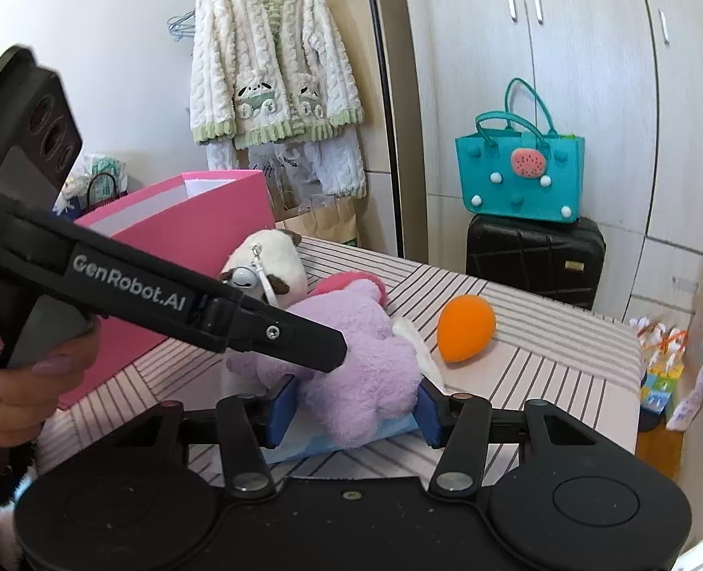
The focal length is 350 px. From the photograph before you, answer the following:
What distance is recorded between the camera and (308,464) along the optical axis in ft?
0.529

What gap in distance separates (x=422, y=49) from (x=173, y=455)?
104.4cm

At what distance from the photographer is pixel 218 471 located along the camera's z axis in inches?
6.26

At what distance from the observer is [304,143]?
1.271m

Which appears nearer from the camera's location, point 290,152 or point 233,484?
point 233,484

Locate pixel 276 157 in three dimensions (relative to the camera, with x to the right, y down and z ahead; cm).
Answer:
(-32.9, -56.7, 142.5)

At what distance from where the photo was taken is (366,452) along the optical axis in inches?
6.51

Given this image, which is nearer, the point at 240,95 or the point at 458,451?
the point at 458,451

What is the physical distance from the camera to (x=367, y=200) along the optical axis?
1.300 metres

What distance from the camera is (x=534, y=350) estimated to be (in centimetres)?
21.4

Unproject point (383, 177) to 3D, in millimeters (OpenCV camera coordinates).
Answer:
(116, -392, 1214)

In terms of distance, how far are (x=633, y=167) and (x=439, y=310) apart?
783 mm

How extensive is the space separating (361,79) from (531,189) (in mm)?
723

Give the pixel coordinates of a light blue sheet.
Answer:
(387, 430)

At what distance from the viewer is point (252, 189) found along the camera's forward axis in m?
0.310

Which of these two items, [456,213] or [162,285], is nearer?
[162,285]

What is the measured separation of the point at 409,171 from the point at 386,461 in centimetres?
117.0

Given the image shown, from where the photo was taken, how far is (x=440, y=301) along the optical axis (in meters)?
0.279
